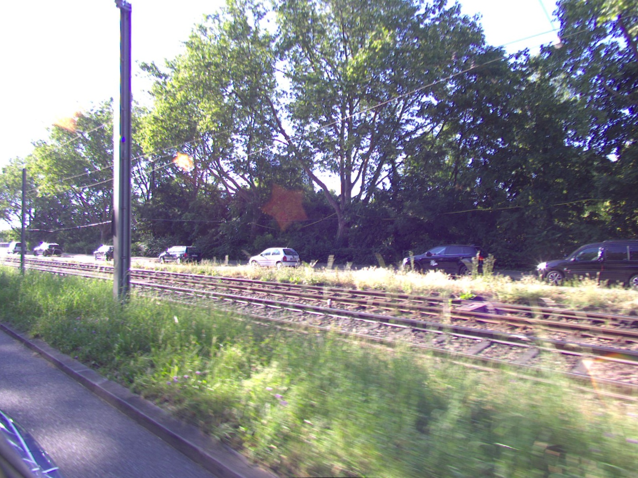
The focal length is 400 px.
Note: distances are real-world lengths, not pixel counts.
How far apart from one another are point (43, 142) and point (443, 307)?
200ft

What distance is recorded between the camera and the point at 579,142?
73.2 ft

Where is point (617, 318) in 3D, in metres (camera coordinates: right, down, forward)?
(5.62, 1.46, 7.30)

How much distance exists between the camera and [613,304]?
8.60m

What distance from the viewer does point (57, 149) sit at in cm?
4937

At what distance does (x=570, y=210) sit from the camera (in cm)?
2086

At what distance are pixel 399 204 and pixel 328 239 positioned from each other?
1453cm

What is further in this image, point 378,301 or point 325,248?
point 325,248

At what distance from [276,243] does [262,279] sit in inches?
696

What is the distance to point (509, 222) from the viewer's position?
21.7 meters

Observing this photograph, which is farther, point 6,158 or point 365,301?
point 6,158

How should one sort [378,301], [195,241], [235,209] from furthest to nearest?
[195,241] > [235,209] > [378,301]

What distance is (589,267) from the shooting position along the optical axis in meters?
14.6

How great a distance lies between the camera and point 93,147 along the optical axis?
152 ft

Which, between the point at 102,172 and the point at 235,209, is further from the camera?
the point at 102,172

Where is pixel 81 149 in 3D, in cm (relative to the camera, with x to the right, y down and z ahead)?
(-3073, -1130, 5278)

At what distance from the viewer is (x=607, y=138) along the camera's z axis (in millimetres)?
19800

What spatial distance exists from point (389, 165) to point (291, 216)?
9.19m

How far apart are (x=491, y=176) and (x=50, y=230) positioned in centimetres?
7500

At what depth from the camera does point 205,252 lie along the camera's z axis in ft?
129

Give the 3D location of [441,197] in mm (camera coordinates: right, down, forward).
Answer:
(7222, -2364, 23143)

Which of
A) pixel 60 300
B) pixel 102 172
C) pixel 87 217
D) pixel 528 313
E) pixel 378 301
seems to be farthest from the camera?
pixel 87 217

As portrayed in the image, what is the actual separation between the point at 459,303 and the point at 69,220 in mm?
79466
